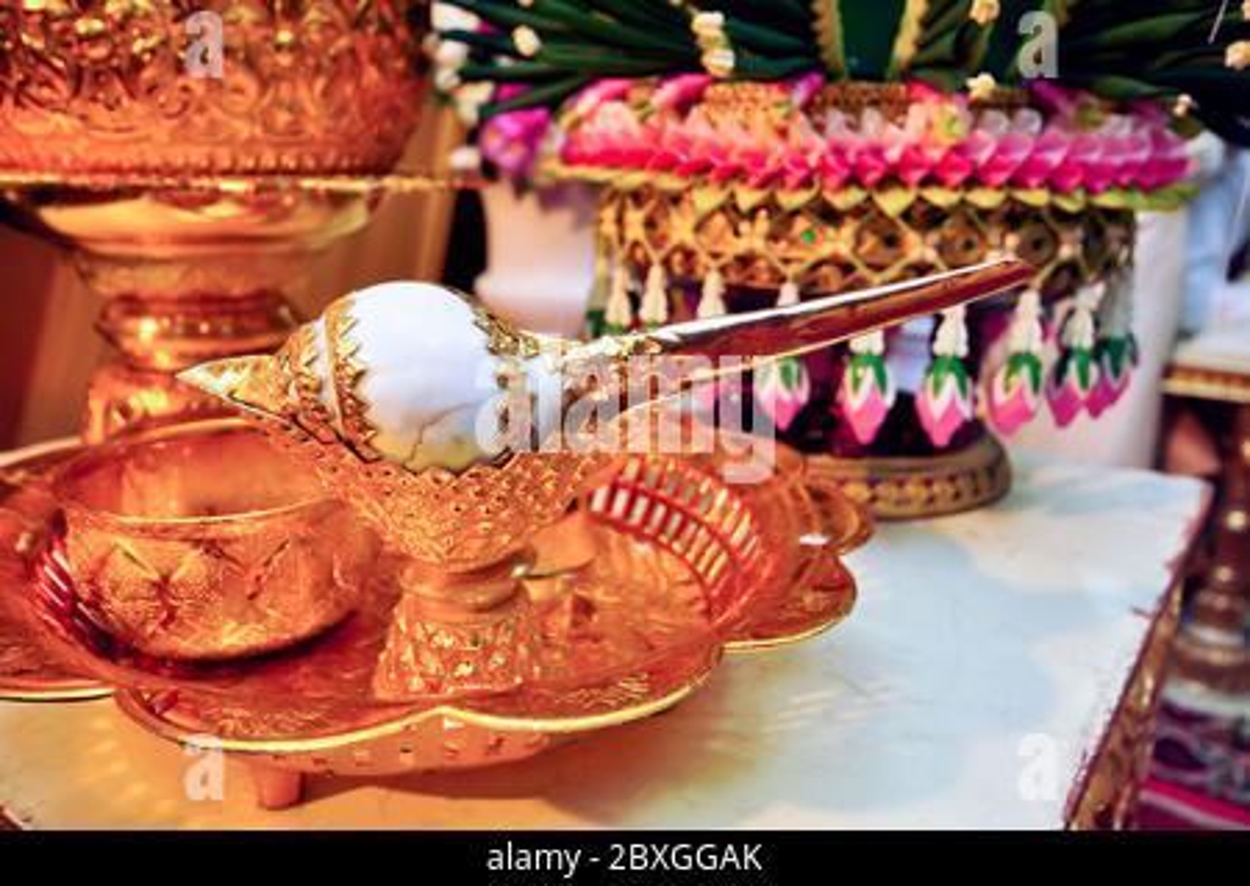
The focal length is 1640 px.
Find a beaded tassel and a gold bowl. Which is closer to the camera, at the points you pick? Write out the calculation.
Beaded tassel: pixel (784, 376), depth ≈ 74.0 cm
Gold bowl: pixel (206, 542), depth ≈ 55.6 cm
Comparison: 55.6 < 74.0
Closer to the camera: gold bowl
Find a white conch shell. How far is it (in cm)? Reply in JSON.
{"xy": [490, 368], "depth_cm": 51.2}
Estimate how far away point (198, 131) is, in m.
0.720
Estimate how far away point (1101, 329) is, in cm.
77.0
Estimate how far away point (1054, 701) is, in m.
0.613
